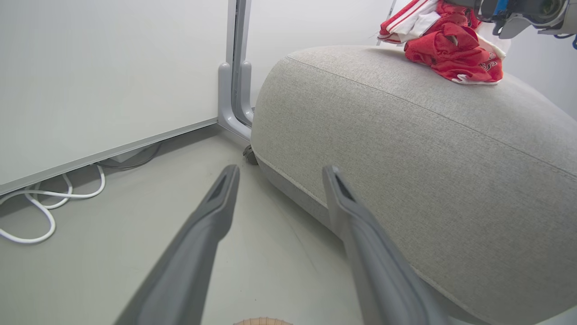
Operator: Could you estimate how far the clothing at (451, 49) is from the camera? Report lengths in mm. Number only.
Robot: 332
Operator: need distance the clothing at (451, 49) to point (67, 34)
Report lengths in mm. Number only.
Robot: 613
Operator: Point (67, 34): less than 800 mm from camera? (Y/N)
Robot: Y
Operator: What's the additional depth of point (441, 102) compared with point (514, 215)? Report lengths in mm. Number only.
Robot: 52
Operator: Between point (330, 48) and point (500, 256), which is nearer the lens?
Robot: point (500, 256)
Operator: Depth reading at point (313, 100)? Report lengths in mm. Number only.
Robot: 358
Operator: What's the as-the-crow-flies distance from point (175, 63) to point (441, 102)? Report lengths in mm. Number only.
Robot: 528
Operator: what is distance of point (175, 63) to the camera
Report lengths in mm. Number only.
Robot: 499
